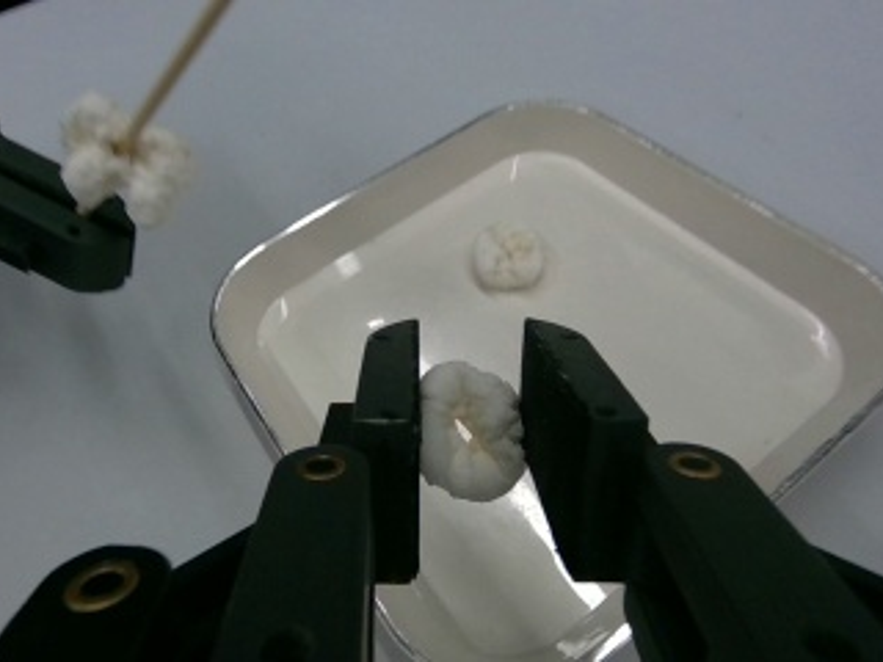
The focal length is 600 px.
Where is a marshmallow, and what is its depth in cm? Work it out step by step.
Location: (470, 445)
Edges: (473, 365), (473, 500)
Apparent size = 500 - 365 = 135 px
Actual size ~ 2.1 cm
Depth = focal length * actual size / apparent size = 600 * 2.1 / 135 = 9.3 cm
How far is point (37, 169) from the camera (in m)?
0.15
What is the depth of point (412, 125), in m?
0.25
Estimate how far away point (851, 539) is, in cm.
13.6
